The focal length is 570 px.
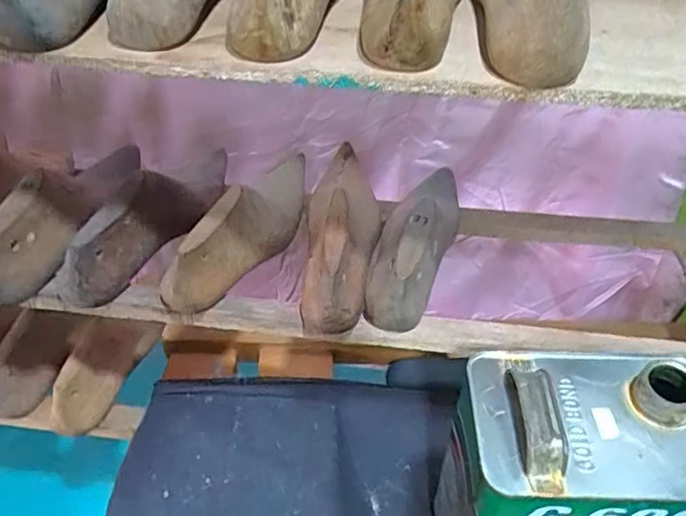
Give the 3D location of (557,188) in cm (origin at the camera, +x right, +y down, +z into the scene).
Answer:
(36.0, -11.6, 96.5)

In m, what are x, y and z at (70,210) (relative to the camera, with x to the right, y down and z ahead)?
(-0.260, -0.045, 0.549)

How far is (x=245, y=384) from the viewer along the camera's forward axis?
2.147 feet

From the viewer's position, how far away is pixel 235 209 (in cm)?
51.7

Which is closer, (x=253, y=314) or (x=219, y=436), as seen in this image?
(x=253, y=314)

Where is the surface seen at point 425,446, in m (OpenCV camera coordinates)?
(0.091, 0.207, 0.631)

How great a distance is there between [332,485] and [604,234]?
40.5cm

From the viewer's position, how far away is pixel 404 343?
1.661 ft

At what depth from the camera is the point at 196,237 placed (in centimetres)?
48.2

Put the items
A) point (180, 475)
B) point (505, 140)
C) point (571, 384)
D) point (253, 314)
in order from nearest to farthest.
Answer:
point (571, 384)
point (253, 314)
point (180, 475)
point (505, 140)

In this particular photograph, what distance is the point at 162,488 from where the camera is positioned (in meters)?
0.57

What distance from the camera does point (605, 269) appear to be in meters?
0.95

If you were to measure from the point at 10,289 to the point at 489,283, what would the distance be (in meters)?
0.81

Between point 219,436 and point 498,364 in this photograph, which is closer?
point 498,364

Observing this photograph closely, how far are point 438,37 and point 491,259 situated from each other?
2.484 ft

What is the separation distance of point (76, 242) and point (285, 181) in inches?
8.87

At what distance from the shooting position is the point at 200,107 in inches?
33.08

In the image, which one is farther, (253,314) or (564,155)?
(564,155)

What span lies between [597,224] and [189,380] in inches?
19.58

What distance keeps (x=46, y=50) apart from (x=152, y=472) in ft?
1.35

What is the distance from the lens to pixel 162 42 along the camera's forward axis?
35.7 centimetres

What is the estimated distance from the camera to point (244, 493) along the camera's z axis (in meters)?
0.57

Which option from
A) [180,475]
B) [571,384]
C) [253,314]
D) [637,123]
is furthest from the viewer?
[637,123]
